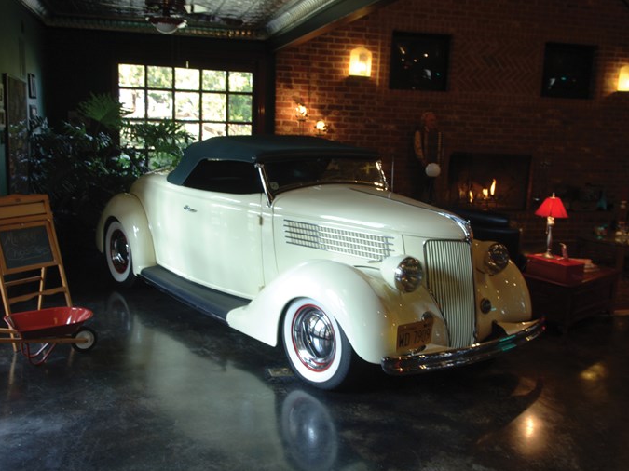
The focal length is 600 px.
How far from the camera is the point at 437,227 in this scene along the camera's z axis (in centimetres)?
369

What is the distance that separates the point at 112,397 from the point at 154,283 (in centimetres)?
176

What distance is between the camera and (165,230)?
5.25m

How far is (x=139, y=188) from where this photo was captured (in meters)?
5.66

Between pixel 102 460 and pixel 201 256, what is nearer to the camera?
pixel 102 460

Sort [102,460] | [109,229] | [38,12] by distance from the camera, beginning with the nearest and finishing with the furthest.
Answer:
1. [102,460]
2. [109,229]
3. [38,12]

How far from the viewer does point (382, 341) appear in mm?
3243

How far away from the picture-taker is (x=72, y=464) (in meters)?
2.71

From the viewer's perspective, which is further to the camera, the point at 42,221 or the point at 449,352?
the point at 42,221

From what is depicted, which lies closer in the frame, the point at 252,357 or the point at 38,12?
the point at 252,357

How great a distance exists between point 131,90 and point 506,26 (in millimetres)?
5566

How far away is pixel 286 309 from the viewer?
3763 millimetres

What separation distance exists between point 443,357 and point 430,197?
19.0 ft

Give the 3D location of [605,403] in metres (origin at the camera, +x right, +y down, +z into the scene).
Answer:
(1.72, 0.99, 3.57)

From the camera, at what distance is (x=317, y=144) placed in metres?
4.68

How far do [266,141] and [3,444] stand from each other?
2.74 metres

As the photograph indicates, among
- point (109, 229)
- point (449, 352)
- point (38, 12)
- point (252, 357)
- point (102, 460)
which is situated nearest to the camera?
point (102, 460)

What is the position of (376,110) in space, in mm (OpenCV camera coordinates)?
(905, -1818, 8768)

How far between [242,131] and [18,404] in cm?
612

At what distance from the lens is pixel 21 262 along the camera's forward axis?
4.16 m

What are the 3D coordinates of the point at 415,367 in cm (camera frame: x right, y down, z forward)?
(53, 70, 321)

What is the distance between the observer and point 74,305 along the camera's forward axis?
201 inches

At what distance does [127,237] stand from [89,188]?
1571 millimetres
